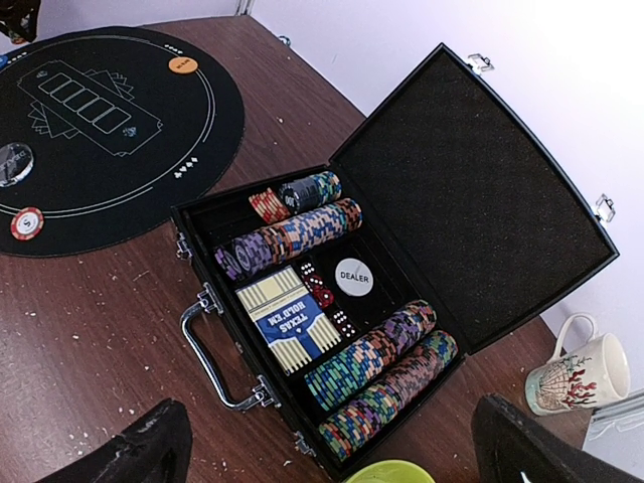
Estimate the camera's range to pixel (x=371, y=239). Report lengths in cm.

Around 39 cm

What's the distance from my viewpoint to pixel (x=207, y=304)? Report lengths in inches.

Around 11 in

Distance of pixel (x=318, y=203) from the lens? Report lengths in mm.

Around 389 mm

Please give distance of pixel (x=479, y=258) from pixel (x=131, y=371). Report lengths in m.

Around 0.36 m

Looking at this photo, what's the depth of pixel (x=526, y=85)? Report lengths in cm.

Around 40 cm

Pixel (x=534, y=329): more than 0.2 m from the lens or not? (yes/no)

Yes

